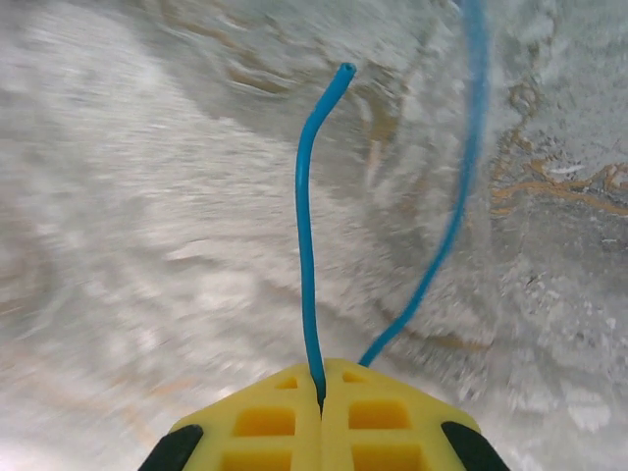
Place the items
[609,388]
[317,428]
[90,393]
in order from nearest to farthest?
1. [317,428]
2. [609,388]
3. [90,393]

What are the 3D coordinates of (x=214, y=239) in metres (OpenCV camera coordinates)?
(-0.038, 0.001, 0.145)

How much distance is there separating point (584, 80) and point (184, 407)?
0.592 feet

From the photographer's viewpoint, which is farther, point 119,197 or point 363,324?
point 119,197

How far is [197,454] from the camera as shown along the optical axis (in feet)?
0.185

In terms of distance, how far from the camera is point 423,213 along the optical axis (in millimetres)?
132

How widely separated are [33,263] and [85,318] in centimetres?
3.4

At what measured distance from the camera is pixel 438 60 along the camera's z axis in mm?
135

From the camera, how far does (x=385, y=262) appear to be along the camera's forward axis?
133 mm

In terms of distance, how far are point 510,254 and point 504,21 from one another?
0.081 meters

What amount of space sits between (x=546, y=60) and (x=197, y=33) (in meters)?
0.130

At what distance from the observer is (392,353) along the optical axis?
0.427ft

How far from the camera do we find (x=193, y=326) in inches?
5.64

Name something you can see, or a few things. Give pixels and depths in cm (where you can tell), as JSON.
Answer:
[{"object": "blue cable", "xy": [303, 226]}, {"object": "table", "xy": [147, 245], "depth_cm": 14.9}]

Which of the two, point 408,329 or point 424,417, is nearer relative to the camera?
point 424,417

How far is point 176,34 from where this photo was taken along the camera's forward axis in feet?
0.507

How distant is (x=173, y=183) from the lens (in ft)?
0.490

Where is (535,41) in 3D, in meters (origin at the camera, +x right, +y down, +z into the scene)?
(0.075, -0.067, 0.130)
